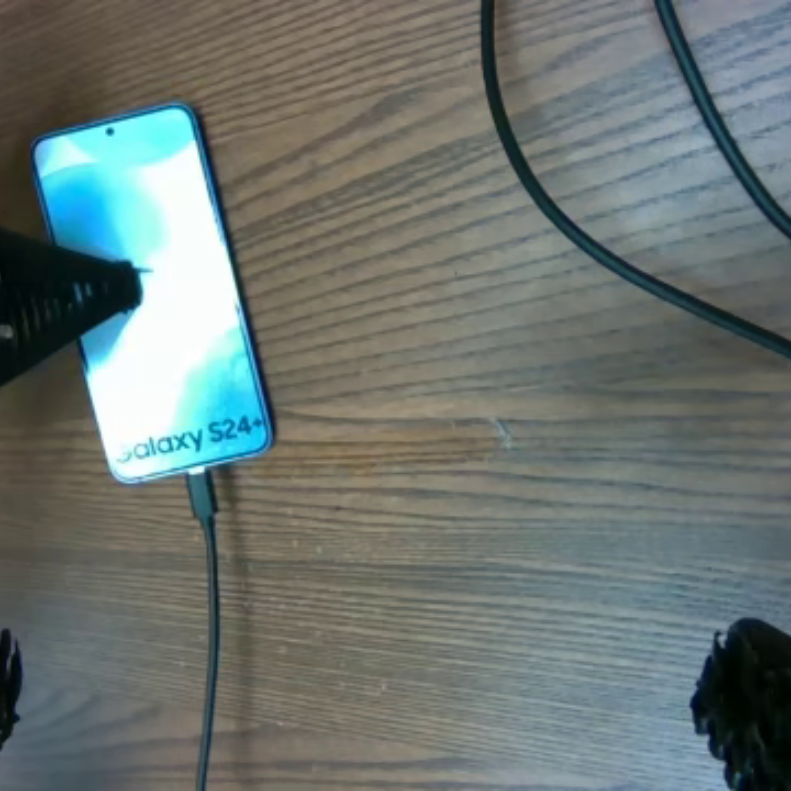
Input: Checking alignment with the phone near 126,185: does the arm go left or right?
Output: left
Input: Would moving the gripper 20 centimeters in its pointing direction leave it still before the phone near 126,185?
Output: yes
